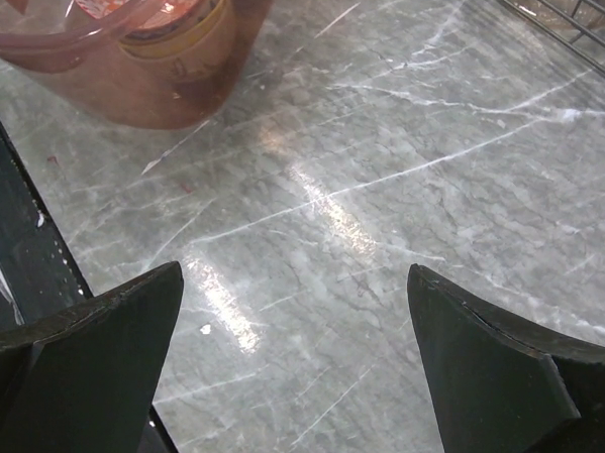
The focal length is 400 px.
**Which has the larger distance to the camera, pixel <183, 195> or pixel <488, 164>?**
Pixel <183, 195>

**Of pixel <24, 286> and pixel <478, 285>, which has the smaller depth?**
Pixel <478, 285>

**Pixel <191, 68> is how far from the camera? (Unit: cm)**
37.2 cm

